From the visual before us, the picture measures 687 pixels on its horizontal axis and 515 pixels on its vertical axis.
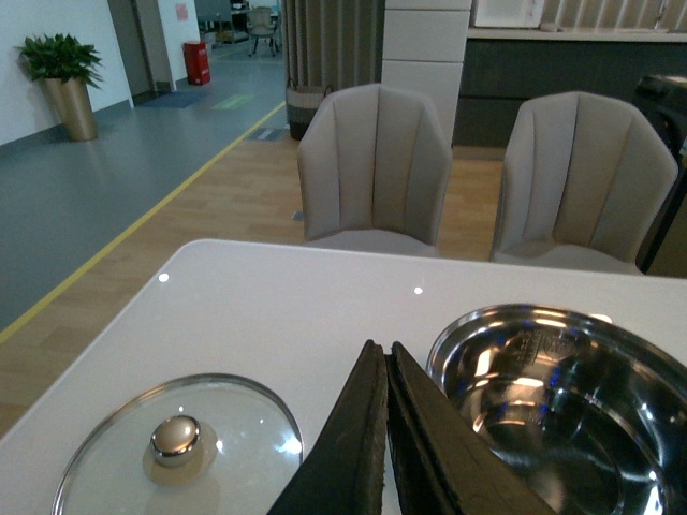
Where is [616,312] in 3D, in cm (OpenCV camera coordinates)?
(43.6, 7.8, 67.6)

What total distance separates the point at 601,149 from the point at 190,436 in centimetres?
140.1

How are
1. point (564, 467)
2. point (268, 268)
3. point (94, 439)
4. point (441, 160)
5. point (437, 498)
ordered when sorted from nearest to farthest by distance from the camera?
point (437, 498) → point (564, 467) → point (94, 439) → point (268, 268) → point (441, 160)

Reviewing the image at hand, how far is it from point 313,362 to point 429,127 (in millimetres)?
949

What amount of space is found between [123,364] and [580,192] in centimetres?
138.3

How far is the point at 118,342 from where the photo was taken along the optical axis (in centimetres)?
61.4

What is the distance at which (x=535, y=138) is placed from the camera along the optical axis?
1301mm

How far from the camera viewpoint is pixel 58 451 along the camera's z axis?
1.527 ft

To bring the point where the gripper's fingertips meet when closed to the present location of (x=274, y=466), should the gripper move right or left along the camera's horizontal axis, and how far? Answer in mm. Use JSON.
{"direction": "left", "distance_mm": 80}

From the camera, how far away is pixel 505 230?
137.8 cm

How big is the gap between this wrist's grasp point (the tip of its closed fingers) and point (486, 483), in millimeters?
44

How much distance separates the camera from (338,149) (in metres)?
1.398

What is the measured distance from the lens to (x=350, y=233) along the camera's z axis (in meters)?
1.512

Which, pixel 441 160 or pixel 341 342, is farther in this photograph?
pixel 441 160

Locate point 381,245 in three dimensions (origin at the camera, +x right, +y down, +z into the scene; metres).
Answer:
(0.132, -0.063, 1.446)

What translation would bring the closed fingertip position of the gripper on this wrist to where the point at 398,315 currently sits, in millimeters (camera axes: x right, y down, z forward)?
(79, 60, 569)

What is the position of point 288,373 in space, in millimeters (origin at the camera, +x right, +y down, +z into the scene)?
(-71, 145, 566)

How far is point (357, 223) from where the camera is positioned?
153.7 centimetres

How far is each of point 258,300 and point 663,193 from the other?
4.139 ft

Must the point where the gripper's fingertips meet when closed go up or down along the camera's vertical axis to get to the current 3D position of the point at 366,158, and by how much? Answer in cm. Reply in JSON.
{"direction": "up", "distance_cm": 37.0}

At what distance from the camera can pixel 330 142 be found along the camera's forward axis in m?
1.367

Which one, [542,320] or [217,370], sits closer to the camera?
[542,320]

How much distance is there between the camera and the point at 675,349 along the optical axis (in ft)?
1.979

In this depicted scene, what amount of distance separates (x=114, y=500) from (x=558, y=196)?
143.5 cm

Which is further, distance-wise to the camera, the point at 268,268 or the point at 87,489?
the point at 268,268

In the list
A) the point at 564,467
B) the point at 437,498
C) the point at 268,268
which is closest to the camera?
the point at 437,498

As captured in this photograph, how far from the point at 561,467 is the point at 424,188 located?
1.070 metres
